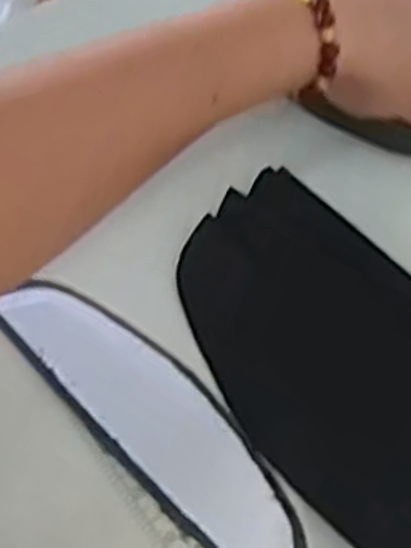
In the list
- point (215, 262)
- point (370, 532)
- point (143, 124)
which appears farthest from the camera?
point (215, 262)

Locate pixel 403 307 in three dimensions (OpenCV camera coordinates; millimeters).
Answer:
(101, 17, 476)

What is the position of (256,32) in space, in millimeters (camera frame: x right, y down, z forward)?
(20, -97, 367)

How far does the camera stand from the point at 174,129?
373 mm

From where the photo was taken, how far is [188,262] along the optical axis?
49.9cm

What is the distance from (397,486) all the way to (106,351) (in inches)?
6.14

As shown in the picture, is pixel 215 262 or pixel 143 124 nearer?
pixel 143 124

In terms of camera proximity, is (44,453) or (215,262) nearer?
(44,453)

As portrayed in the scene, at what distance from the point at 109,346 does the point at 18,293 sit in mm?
57

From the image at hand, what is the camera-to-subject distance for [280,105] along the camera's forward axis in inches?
21.38

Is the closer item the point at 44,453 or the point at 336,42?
the point at 336,42

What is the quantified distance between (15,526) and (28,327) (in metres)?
0.102

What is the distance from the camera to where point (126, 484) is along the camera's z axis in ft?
1.461

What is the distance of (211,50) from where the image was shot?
35.7cm

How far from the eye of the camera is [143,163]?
37.9cm

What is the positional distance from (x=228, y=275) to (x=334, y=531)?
0.139m

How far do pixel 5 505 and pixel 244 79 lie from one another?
0.727 ft

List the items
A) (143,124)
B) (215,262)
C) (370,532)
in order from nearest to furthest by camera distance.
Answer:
(143,124), (370,532), (215,262)

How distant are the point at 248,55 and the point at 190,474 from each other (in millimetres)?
204

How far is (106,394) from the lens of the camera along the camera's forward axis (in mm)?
464

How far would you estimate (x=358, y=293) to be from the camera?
1.584ft

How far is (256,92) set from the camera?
1.241ft

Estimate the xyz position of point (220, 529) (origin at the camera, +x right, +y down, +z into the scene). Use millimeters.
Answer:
(7, 119, 437)
